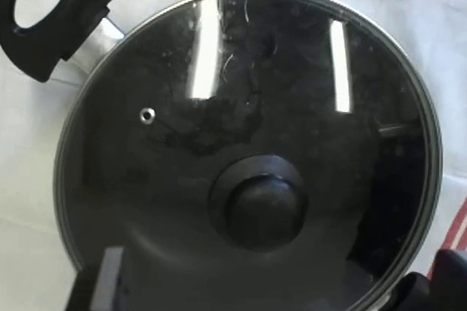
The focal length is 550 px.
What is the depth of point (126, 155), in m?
0.35
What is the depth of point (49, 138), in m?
0.46
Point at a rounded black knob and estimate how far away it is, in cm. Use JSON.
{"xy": [266, 203], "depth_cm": 35.0}
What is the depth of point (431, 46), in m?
0.44
